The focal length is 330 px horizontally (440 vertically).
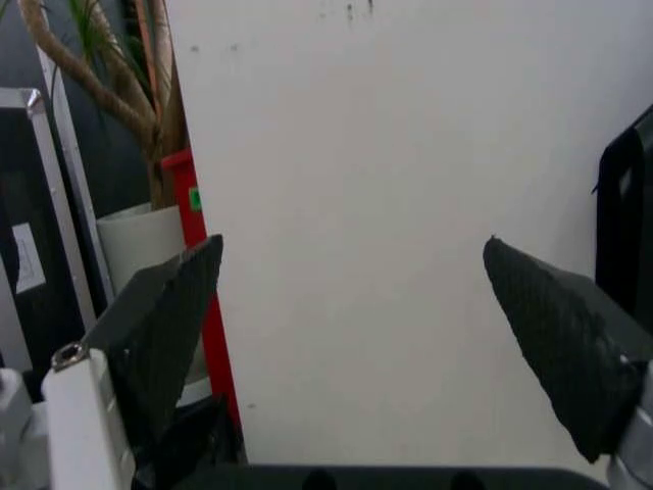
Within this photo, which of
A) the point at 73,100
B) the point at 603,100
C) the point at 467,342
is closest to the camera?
the point at 603,100

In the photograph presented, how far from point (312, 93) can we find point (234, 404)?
0.53 meters

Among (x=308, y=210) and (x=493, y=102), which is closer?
(x=493, y=102)

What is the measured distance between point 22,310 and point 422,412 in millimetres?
832

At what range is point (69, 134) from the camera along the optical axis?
1015 mm

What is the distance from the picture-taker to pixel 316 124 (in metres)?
0.53

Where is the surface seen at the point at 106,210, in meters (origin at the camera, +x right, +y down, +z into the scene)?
(-0.725, -0.089, 1.097)

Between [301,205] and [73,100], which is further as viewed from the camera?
[73,100]

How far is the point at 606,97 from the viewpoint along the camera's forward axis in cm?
42.8

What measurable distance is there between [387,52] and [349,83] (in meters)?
0.06

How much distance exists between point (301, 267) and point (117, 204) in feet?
2.86

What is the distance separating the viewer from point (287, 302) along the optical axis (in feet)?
1.97

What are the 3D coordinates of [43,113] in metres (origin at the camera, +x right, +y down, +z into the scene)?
(-0.639, -0.226, 0.749)

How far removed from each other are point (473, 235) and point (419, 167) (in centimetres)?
11.1

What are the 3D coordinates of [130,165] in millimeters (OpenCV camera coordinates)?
(-687, -213, 1167)

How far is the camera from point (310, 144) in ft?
1.76

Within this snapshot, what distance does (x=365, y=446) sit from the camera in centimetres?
61.5

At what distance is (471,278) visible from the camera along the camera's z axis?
51.2 centimetres

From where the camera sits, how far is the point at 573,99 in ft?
1.44

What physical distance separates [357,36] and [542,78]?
0.840ft

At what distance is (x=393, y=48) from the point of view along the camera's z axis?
48.2 cm

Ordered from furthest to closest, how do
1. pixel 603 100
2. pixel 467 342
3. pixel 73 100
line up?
1. pixel 73 100
2. pixel 467 342
3. pixel 603 100
